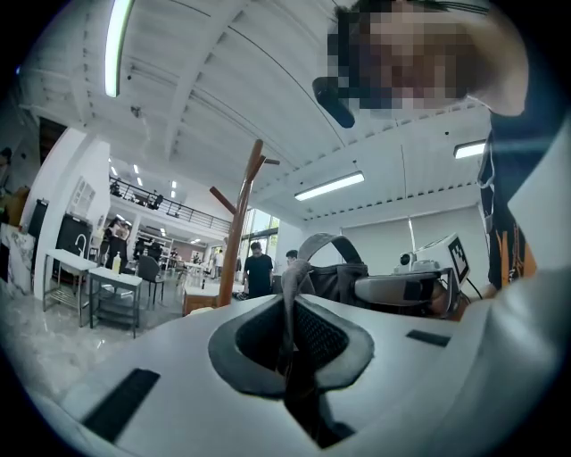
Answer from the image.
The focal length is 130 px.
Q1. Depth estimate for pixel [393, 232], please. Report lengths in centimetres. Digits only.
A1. 272.4

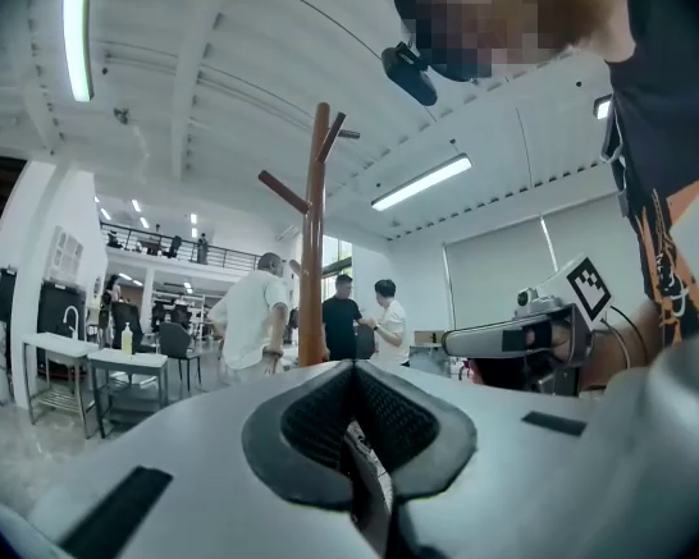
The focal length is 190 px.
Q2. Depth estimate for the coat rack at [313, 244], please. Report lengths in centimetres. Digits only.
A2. 28.0

